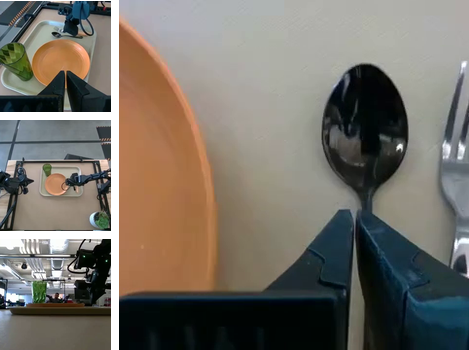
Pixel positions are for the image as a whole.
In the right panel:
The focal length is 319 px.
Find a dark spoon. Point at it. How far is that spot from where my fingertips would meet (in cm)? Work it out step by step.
Where the fingertips would meet: pixel (360, 229), depth ≈ 10.9 cm
Dark spoon: pixel (365, 122), depth ≈ 14.9 cm
Forward = object depth − fingertip depth = 14.9 − 10.9 = 4.0 cm
Right of the fingertips ≈ 0.6 cm
Down from the fingertips ≈ -4.3 cm
Straight-line distance = √(forward² + right² + down²) = √(4.0² + 0.6² + (-4.3)²) = 5.9 cm
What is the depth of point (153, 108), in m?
0.150
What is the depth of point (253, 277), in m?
0.150
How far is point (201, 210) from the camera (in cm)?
14.3
